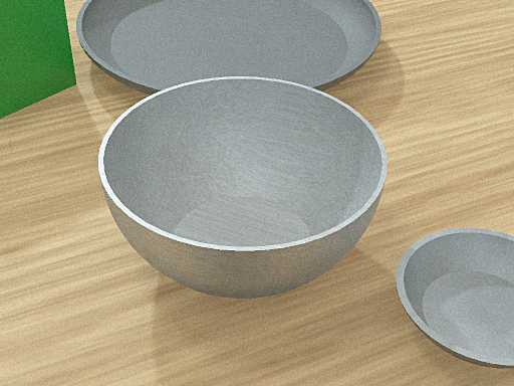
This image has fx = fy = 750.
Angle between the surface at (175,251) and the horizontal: 86 degrees
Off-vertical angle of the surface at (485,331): 90 degrees
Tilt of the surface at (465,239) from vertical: 28 degrees
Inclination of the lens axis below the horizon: 40 degrees
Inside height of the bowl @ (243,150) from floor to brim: 4.7 cm
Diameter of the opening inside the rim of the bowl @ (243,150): 10.4 cm
